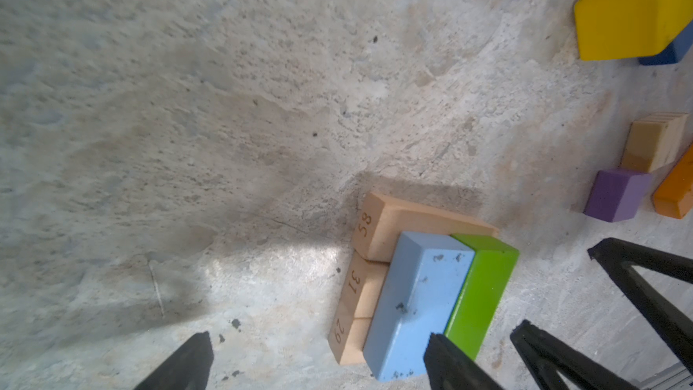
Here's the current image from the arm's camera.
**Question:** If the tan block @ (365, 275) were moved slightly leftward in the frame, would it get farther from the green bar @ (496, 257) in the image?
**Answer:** yes

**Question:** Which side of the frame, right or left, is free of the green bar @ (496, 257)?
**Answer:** left

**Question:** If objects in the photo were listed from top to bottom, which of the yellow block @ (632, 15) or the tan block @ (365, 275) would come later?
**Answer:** the tan block

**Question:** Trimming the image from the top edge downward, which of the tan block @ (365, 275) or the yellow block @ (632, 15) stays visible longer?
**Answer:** the tan block

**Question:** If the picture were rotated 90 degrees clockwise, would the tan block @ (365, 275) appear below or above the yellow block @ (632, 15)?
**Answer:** above

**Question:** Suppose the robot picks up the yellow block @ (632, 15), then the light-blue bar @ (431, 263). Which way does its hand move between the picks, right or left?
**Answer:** left

